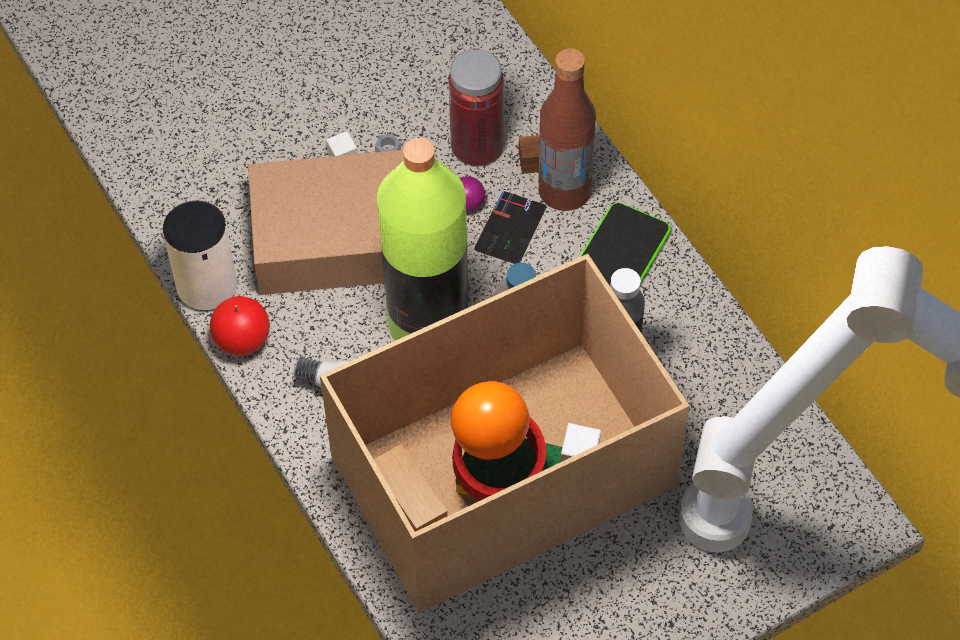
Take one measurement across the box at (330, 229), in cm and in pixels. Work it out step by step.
Real size ≈ 14.6 cm
Edges: (323, 157), (336, 287)
Size in pixels = √((336 − 323)² + (287 − 157)²) = 131 px
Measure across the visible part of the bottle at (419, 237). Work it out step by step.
Real size ≈ 8.5 cm
Edges: (381, 241), (466, 234)
Size in pixels = √((466 − 381)² + (241 − 234)²) = 85 px
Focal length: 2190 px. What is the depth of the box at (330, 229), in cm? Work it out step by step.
Depth = focal length × real size / size in pixels = 2190 × 14.6 / 131 = 244.1 cm
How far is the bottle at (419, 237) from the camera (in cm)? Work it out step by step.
Depth = focal length × real size / size in pixels = 2190 × 8.5 / 85 = 219.0 cm
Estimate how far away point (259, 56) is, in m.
2.564
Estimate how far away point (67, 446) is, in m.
3.119
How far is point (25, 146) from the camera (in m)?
3.398
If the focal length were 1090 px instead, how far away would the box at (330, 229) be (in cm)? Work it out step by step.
Depth = focal length × real size / size in pixels = 1090 × 14.6 / 131 = 121.5 cm
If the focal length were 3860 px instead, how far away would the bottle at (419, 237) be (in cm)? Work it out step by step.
Depth = focal length × real size / size in pixels = 3860 × 8.5 / 85 = 386.0 cm
